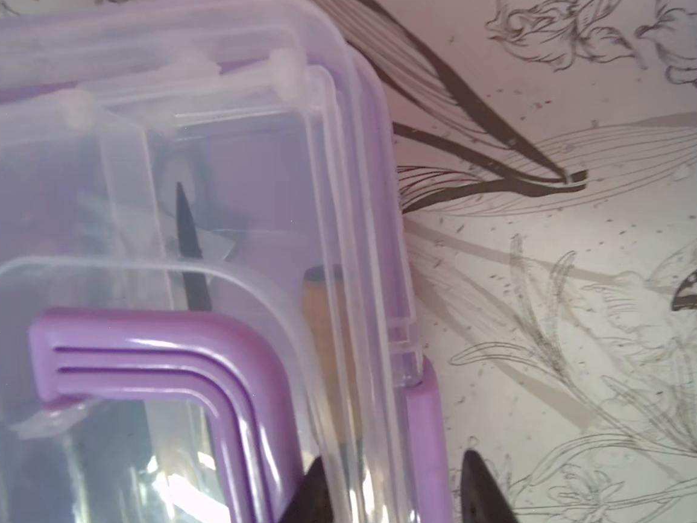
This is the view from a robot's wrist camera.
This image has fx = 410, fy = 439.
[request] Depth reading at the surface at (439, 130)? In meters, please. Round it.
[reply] I'd estimate 0.20 m.
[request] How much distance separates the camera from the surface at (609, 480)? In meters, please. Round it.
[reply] 0.21 m or so.
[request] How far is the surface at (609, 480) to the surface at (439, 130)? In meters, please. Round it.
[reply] Approximately 0.20 m.
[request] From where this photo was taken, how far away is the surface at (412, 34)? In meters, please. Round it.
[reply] Approximately 0.20 m.
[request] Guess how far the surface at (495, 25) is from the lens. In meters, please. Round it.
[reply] Around 0.19 m.
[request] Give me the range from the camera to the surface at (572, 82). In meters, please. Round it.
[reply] The depth is 0.19 m.
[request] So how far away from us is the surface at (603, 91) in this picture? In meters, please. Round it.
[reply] I'd say 0.19 m.
